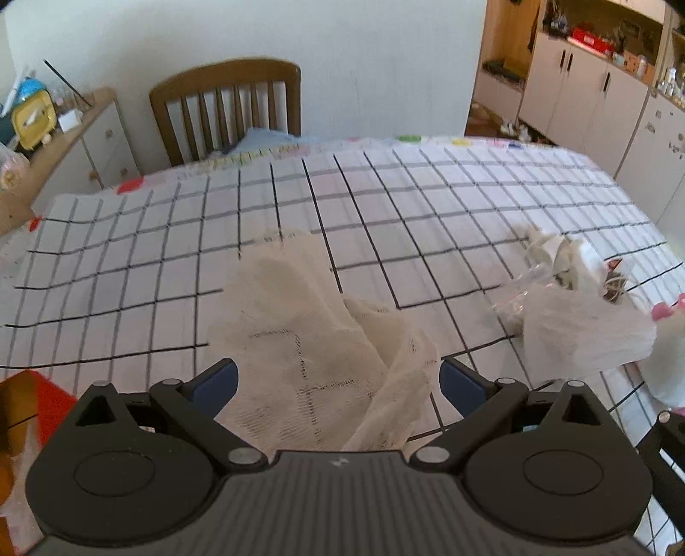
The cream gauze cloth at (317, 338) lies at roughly 207mm from the camera.
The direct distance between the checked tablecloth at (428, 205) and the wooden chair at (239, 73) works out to 748mm.
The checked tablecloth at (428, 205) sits 318mm from the camera.
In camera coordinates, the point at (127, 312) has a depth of 232mm.
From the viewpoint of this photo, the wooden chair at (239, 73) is 723mm away.
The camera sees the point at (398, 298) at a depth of 247mm.
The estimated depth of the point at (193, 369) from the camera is 206mm.
